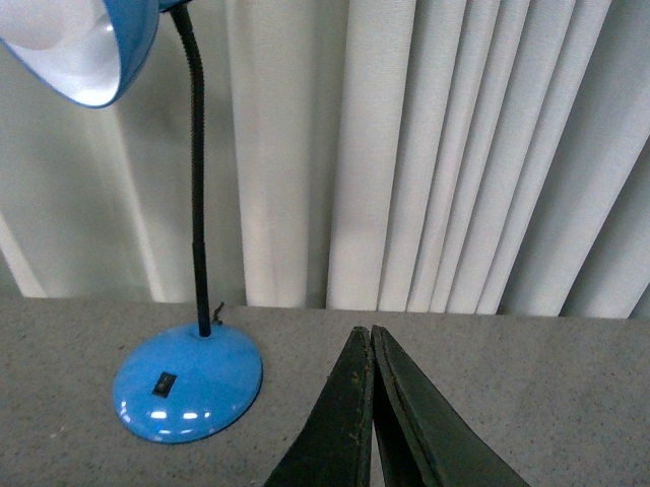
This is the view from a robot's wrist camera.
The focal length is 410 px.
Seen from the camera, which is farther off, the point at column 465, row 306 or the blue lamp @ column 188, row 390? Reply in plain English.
The point at column 465, row 306 is further.
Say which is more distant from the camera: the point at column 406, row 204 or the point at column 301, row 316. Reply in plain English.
The point at column 301, row 316 is farther.
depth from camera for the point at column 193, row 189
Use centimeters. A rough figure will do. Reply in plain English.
It's 33 centimetres away.
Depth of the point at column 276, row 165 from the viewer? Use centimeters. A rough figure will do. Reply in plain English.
It's roughly 39 centimetres from the lens.
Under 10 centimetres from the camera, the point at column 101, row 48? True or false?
false
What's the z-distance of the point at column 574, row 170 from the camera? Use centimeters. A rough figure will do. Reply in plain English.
Somewhere near 42 centimetres.
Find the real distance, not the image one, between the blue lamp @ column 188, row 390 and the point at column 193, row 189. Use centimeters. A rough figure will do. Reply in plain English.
It comes to 18 centimetres.
